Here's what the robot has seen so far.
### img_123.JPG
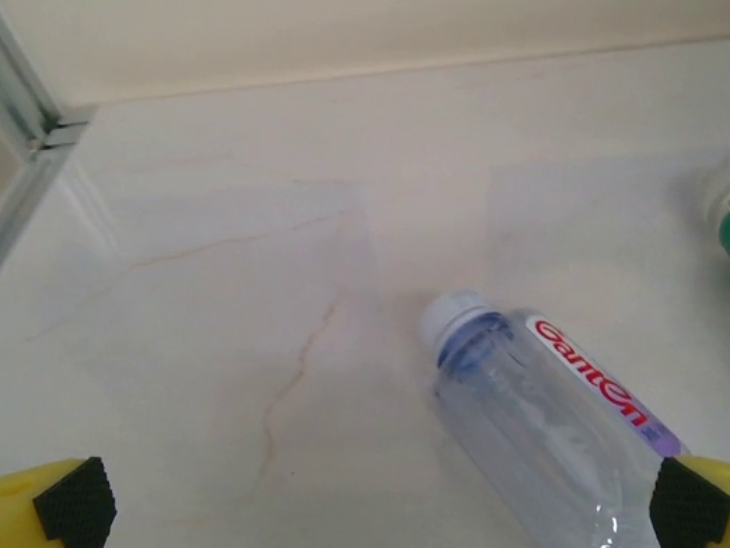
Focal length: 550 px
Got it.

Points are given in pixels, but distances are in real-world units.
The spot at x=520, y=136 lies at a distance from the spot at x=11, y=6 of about 0.391 m.
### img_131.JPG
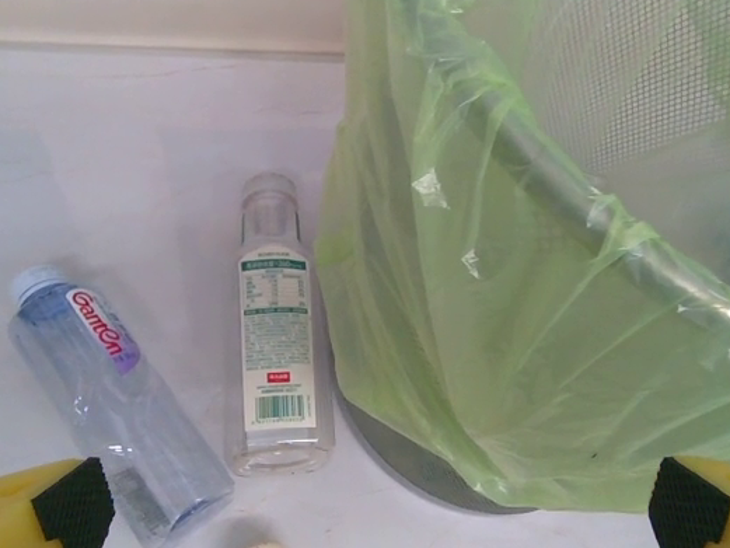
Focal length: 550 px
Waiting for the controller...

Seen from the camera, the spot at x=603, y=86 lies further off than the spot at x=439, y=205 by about 0.177 m.
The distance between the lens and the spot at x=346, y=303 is 0.248 m.
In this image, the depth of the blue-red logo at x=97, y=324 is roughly 0.308 m.
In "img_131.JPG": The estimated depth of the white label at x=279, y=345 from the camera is 0.309 m.
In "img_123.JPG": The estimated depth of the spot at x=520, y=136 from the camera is 0.346 m.
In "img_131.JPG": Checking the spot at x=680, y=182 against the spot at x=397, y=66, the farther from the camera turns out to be the spot at x=680, y=182.
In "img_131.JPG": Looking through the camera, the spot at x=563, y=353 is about 0.139 m away.
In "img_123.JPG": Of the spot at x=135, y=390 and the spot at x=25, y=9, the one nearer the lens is the spot at x=135, y=390.
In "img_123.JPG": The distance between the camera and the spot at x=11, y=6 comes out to 0.419 m.
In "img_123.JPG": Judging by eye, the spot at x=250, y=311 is 0.278 m from the camera.
